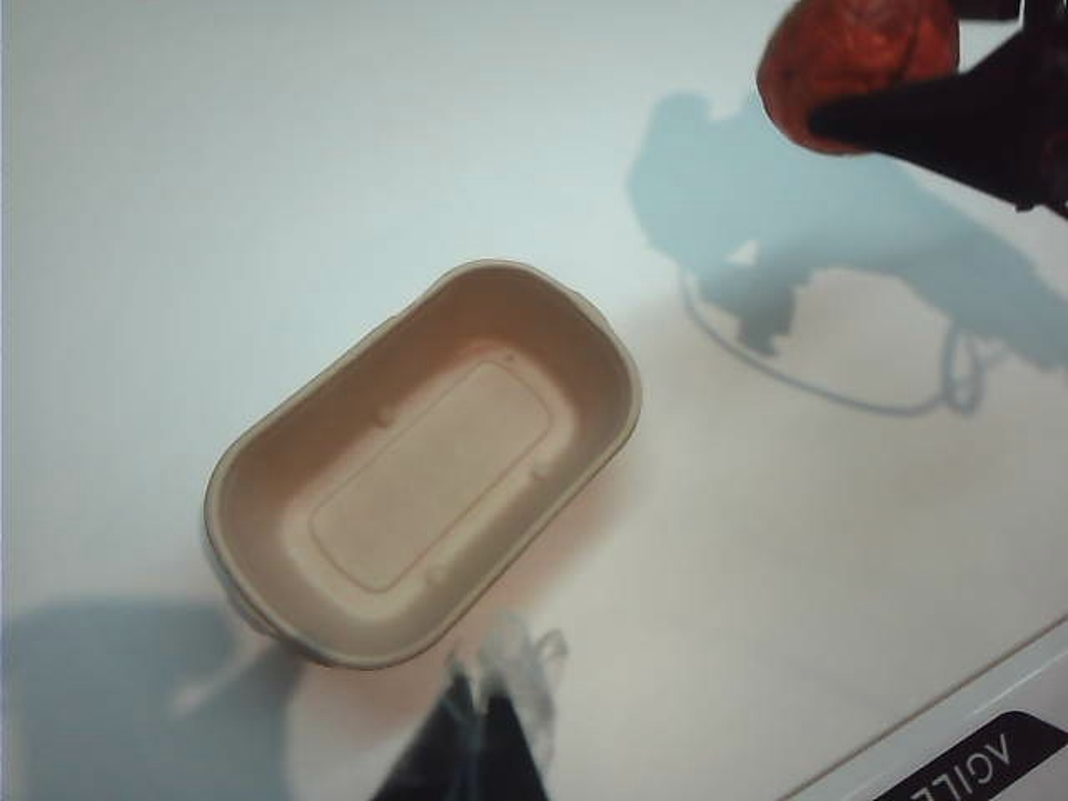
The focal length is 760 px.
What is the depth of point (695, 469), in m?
0.387
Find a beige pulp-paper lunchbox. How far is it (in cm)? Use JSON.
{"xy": [236, 476], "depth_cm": 30.5}
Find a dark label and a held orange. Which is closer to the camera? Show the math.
Dark label: at (985, 760), depth: about 35.9 cm
Held orange: at (851, 69), depth: about 28.3 cm
Comparison: 28.3 < 35.9
Closer: held orange
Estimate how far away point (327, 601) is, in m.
0.332
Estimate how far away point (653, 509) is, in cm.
37.6
